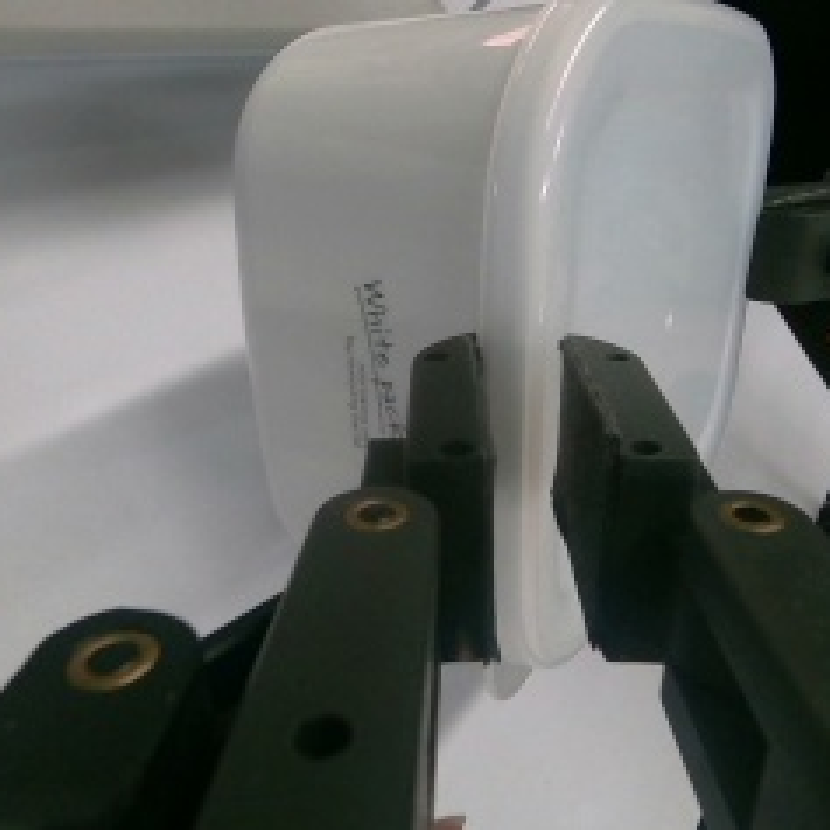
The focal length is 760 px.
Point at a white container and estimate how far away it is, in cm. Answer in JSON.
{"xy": [502, 162], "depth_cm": 10.8}
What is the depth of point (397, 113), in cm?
13.0
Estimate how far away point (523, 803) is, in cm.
21.8
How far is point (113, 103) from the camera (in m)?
0.22
